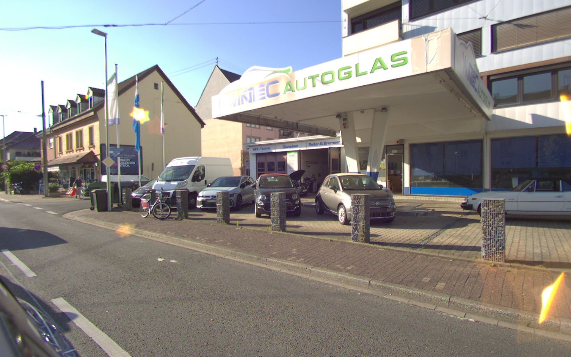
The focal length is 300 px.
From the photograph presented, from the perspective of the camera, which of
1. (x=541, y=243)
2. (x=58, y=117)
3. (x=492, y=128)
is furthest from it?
(x=58, y=117)

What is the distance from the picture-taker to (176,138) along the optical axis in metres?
33.4

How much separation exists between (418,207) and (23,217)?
58.1 feet

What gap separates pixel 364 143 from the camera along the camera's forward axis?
1807 centimetres

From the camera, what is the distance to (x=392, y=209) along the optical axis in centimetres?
836

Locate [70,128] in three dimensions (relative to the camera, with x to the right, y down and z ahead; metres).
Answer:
(-23.06, -5.24, 32.47)

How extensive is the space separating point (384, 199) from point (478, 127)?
873 centimetres

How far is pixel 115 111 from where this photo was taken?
15918 millimetres

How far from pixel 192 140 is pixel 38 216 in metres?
21.9

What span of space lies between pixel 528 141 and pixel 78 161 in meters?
32.1

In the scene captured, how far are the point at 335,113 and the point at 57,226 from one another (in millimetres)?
11354

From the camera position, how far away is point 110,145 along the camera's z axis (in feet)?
92.0

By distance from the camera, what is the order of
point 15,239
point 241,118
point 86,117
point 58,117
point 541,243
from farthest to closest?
point 58,117 > point 86,117 > point 241,118 > point 15,239 > point 541,243

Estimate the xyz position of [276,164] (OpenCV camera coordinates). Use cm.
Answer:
(-38, -101, 2362)

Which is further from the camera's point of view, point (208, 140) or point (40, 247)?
point (208, 140)

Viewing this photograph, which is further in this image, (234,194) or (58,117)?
(58,117)

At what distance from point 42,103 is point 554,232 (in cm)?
3465

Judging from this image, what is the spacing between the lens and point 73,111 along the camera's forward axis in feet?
108

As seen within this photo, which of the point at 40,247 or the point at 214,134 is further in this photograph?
the point at 214,134

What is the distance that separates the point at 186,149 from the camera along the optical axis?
34.4 metres

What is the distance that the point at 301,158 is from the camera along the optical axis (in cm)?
2228

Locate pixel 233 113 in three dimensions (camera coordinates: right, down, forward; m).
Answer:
(-1.67, -2.18, 10.35)

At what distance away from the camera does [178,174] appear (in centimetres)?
1526
